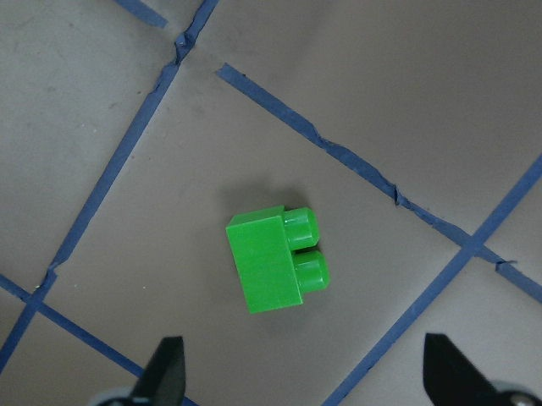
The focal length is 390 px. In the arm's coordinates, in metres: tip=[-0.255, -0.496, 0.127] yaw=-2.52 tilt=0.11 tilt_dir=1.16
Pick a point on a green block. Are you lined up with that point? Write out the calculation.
Green block: pixel (266, 237)
Going straight down, the gripper lands at: (305, 264)
Gap right in the picture ≈ -0.025 m
Gap up in the picture ≈ 0.020 m
Picture right, in the arm's axes = (cos(yaw), sin(yaw)) = (cos(-2.52), sin(-2.52)) = (-0.813, -0.582)
Picture up, in the arm's axes = (-sin(yaw), cos(yaw)) = (0.582, -0.813)
Move = gap right * picture right + gap up * picture up = -0.025 * (-0.813, -0.582) + 0.020 * (0.582, -0.813) = (0.032, -0.002) m
Goal = tip + move = (-0.255, -0.496) + (0.032, -0.002) = (-0.223, -0.498) m
Distance to move = sqrt(0.032^2 + (-0.002)^2) = 0.032 m
Lined up (within 0.02 m)? 0.032 >= 0.02, so no
